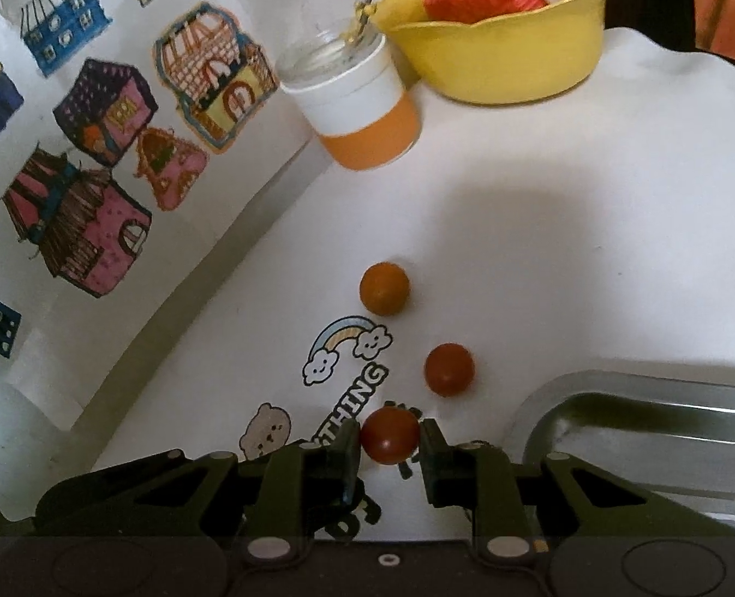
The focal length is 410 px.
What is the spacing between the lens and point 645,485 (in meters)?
0.129

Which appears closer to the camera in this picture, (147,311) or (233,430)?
(233,430)

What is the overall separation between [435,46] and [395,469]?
269 mm

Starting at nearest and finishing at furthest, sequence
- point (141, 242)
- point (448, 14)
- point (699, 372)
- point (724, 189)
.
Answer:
point (699, 372) < point (724, 189) < point (141, 242) < point (448, 14)

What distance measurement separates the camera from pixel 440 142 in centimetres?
30.5

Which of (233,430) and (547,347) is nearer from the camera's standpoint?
(547,347)

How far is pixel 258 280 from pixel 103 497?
0.197 meters

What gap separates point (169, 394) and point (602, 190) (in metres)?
0.338

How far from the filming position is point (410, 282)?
24.5 cm

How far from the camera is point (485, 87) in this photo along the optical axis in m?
0.272

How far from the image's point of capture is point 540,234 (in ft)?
0.733

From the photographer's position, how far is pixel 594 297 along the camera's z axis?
7.45 inches

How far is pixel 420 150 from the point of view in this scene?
0.310m

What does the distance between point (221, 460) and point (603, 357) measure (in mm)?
172

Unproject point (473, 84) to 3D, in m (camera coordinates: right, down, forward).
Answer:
(0.078, -0.165, 0.275)

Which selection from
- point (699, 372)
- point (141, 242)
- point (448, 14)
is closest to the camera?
point (699, 372)

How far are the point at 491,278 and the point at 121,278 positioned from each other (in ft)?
0.814

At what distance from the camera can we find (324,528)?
18.3 centimetres

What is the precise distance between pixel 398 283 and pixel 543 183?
12.0 cm

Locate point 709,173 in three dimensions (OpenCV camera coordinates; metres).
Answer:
(0.223, -0.090, 0.190)

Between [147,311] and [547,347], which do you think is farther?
[147,311]

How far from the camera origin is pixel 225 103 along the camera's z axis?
0.858 feet

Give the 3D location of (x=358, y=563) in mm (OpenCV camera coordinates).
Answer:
(-2, 38, 50)
